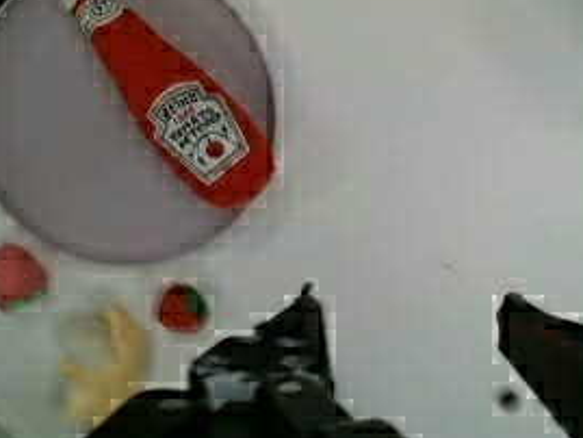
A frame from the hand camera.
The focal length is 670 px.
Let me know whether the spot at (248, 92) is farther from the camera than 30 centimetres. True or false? true
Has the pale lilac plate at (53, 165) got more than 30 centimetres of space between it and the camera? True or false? true
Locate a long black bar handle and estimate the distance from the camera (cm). I don't see the long black bar handle anywhere in the frame.
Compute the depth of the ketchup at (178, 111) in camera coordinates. roughly 48.9 centimetres
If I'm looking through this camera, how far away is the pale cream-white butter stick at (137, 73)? I don't see any pale cream-white butter stick in this image.
